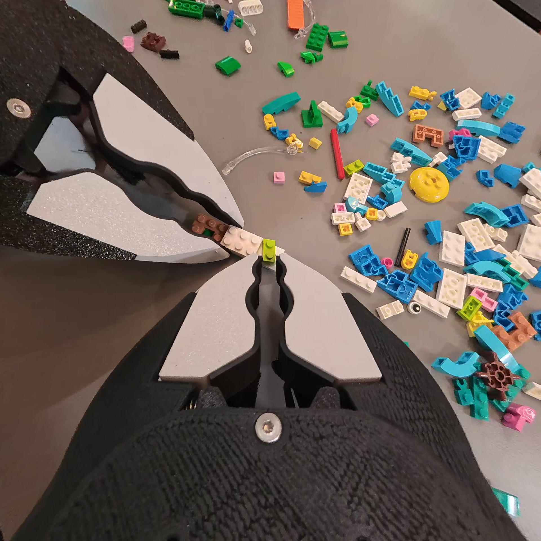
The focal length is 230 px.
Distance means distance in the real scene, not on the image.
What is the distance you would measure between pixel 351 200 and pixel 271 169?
66mm

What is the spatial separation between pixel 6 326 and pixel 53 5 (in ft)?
0.526

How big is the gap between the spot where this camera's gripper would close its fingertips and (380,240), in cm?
8.4

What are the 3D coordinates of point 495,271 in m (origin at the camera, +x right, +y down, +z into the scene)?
(0.155, 0.000, 0.156)

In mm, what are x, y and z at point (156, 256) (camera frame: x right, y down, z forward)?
(-59, -7, 117)

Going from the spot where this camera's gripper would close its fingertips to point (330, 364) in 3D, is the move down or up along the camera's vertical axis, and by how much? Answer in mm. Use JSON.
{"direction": "down", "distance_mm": 38}

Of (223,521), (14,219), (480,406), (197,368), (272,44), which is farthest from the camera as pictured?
(272,44)

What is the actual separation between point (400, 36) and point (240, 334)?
337mm

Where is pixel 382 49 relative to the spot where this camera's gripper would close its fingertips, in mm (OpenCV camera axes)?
(111, -210, 82)

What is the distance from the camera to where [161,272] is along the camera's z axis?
150 mm

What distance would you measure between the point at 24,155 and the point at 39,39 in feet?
0.133

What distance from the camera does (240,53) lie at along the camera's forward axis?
0.212 meters

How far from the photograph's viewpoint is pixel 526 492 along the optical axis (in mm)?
127

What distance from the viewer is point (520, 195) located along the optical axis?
185 mm

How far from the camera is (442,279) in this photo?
6.10 inches

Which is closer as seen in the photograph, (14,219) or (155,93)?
(14,219)

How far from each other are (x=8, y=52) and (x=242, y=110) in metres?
0.147

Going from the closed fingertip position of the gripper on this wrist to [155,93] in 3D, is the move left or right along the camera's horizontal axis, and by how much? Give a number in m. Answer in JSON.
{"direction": "left", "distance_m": 0.054}

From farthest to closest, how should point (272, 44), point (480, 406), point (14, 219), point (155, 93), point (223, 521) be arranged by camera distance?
point (272, 44)
point (480, 406)
point (155, 93)
point (14, 219)
point (223, 521)

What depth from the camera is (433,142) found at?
190 mm

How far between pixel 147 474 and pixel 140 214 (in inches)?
4.00

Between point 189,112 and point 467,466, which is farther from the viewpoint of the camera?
point 189,112

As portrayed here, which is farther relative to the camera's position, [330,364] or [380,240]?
[380,240]

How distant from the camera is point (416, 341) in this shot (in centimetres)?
14.7

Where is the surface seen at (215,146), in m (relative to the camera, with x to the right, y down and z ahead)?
(-0.044, -0.099, 0.181)

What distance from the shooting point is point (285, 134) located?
0.187 m

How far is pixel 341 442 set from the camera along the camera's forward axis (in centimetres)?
4.7
